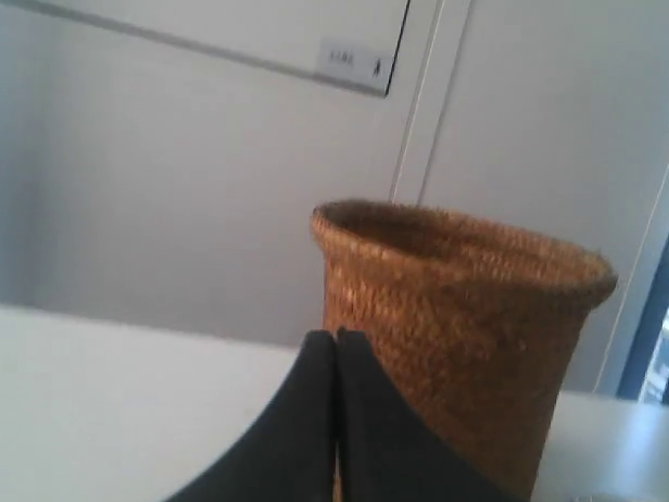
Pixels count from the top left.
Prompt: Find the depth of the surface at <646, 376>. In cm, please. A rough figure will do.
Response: 109 cm

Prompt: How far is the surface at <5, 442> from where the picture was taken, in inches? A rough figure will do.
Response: 16 in

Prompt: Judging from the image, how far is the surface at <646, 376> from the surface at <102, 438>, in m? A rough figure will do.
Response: 1.04 m

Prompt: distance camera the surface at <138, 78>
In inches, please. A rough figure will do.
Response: 36 in

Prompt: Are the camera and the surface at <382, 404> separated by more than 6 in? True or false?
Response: false

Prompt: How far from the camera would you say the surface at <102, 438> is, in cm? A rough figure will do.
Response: 45 cm

